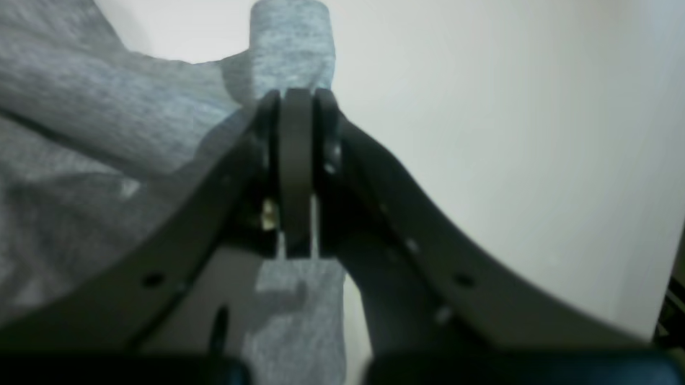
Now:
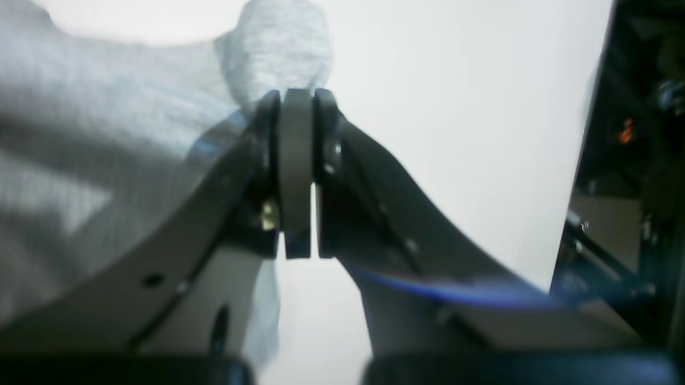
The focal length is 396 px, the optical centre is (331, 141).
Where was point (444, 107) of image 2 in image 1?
[528, 143]
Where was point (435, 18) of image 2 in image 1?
[522, 43]
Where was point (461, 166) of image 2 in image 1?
[543, 211]
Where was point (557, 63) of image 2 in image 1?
[657, 91]
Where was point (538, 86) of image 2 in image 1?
[634, 118]
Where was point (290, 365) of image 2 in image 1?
out of view
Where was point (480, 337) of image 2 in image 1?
on the gripper
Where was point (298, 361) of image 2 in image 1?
out of view
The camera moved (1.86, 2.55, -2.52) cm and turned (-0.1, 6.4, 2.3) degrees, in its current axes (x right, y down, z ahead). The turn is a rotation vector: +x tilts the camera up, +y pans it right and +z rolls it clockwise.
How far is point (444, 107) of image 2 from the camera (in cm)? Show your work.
In image 1: (528, 143)
Lens distortion: small
Corrected for the turn = (528, 143) rotated by (0.1, -6.4, -2.3) degrees = (475, 136)
Disparity in x = 475 - 444 = 31 px
Pixels from centre = 475 - 331 = 144 px
Depth = (focal length * move right - pixels from centre * move ahead) / disparity = (396 * 1.86 - 144 * (-2.52)) / 31 = (736.56 - (-362.88)) / 31 = 1099.44 / 31 = 35.5 cm
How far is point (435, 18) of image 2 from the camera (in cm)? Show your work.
In image 1: (522, 43)
Lens distortion: small
Corrected for the turn = (522, 43) rotated by (0.1, -6.4, -2.3) degrees = (466, 40)
Disparity in x = 466 - 435 = 31 px
Pixels from centre = 466 - 331 = 135 px
Depth = (focal length * move right - pixels from centre * move ahead) / disparity = (396 * 1.86 - 135 * (-2.52)) / 31 = (736.56 - (-340.2)) / 31 = 1076.76 / 31 = 34.7 cm
